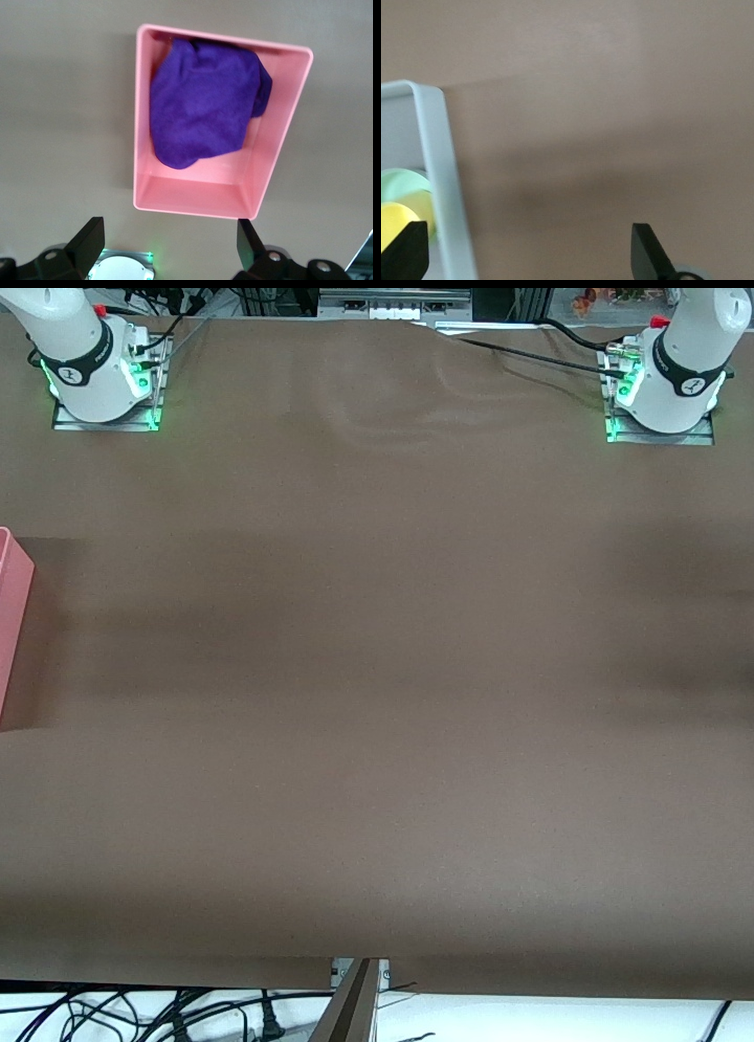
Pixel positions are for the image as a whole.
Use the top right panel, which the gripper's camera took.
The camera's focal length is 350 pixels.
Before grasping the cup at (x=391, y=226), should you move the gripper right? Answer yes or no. No.
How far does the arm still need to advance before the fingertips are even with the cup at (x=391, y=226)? 25.0 centimetres.
